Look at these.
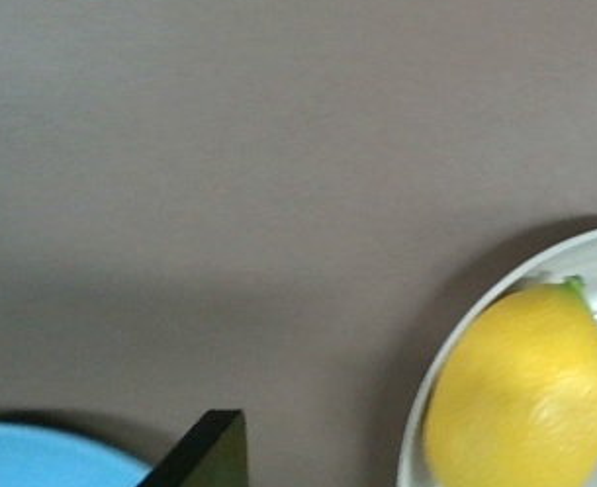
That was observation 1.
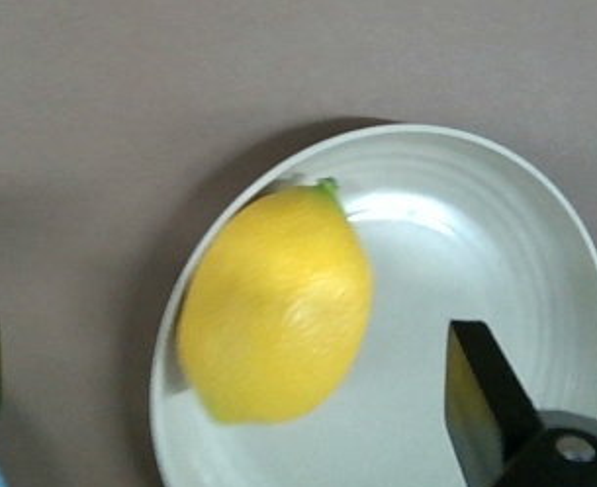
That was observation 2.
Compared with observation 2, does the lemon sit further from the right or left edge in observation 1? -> left
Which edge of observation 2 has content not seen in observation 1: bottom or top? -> bottom
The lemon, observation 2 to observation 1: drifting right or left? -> right
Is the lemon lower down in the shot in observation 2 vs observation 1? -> no
